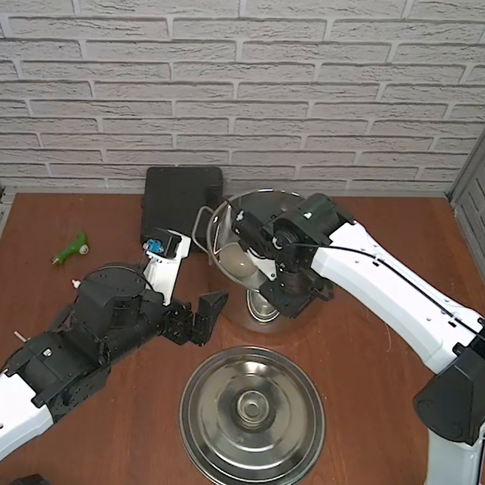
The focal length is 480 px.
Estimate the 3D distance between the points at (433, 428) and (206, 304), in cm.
29.2
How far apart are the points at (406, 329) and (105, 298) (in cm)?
32.1
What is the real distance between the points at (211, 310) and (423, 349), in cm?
24.8
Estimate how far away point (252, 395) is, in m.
0.862
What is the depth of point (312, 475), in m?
0.818
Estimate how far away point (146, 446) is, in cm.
84.7
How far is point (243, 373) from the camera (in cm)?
103.3
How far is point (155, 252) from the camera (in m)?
0.599
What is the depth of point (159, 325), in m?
0.612
